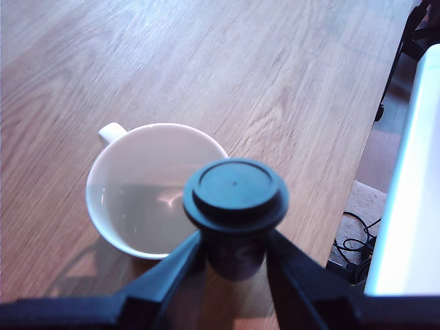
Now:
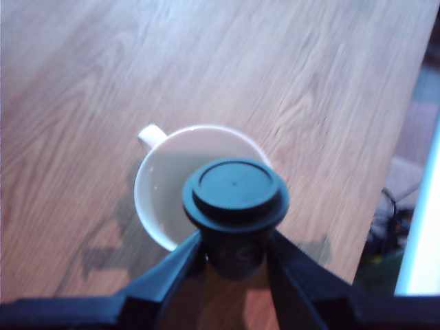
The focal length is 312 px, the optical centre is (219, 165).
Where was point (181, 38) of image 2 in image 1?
[155, 46]
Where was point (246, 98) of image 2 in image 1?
[217, 108]
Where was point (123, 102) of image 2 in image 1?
[90, 105]
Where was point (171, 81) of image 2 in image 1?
[142, 87]
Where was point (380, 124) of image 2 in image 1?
[346, 138]
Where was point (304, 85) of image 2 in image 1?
[275, 98]
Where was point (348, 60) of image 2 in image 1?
[317, 76]
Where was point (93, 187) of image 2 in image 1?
[50, 190]
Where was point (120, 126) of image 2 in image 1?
[85, 128]
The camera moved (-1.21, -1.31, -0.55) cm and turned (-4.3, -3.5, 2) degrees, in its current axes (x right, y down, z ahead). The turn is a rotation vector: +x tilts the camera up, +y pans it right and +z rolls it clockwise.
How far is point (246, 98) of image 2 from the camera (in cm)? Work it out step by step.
Match in image 1: (217, 108)
Lens distortion: small
With the camera's turn undone = (217, 108) rotated by (4.3, 3.5, -2) degrees = (234, 83)
Shift in y = 83 − 98 = -15 px
Pixels from centre = 83 − 165 = -82 px
Depth = (focal length × move down − pixels from centre × move ahead) / shift = (312 × (-1.31) − (-82) × (-0.55)) / (-15) = (-408.72 − 45.1) / (-15) = -453.82 / (-15) = 30.3 cm
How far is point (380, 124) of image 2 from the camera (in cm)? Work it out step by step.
Match in image 1: (346, 138)
Lens distortion: small
With the camera's turn undone = (346, 138) rotated by (4.3, 3.5, -2) degrees = (369, 108)
Shift in y = 108 − 124 = -16 px
Pixels from centre = 108 − 165 = -57 px
Depth = (focal length × move down − pixels from centre × move ahead) / shift = (312 × (-1.31) − (-57) × (-0.55)) / (-16) = (-408.72 − 31.35) / (-16) = -440.07 / (-16) = 27.5 cm
